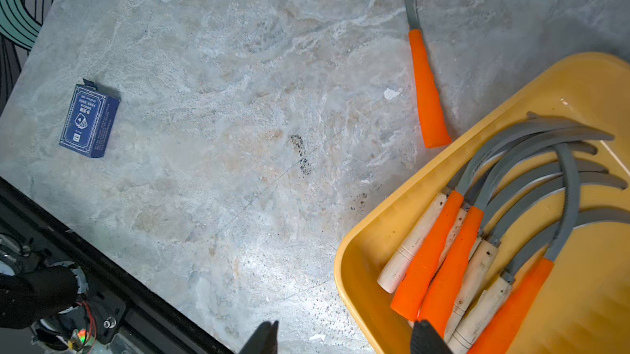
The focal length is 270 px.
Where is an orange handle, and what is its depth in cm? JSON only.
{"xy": [408, 297], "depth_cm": 30.3}
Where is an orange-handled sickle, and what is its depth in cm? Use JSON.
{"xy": [443, 290], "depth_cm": 29.7}
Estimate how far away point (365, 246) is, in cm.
34.9
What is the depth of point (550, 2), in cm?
33.8
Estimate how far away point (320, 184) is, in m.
0.37
